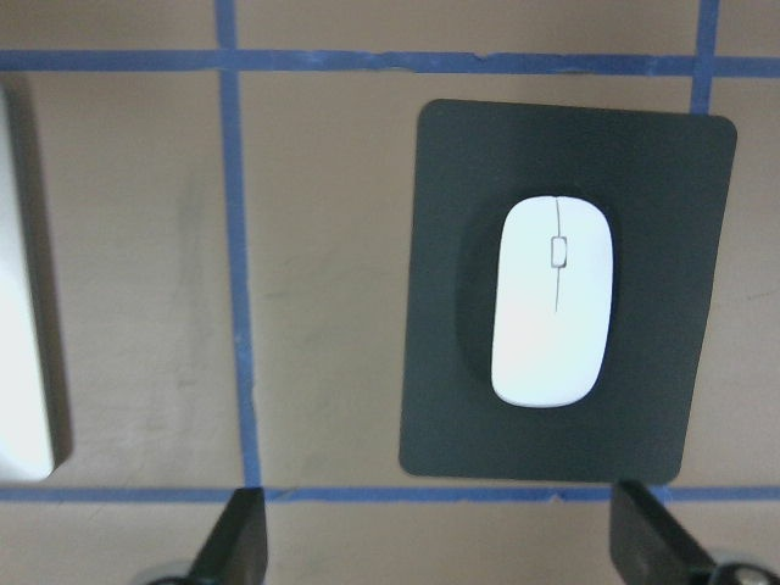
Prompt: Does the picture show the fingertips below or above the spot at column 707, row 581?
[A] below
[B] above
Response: B

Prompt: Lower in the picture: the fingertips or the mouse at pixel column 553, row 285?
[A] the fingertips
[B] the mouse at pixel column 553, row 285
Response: A

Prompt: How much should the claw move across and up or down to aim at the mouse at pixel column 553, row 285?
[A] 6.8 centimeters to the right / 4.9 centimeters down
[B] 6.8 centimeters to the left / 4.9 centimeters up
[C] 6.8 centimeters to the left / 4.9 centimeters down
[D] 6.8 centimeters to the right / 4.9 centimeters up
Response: D

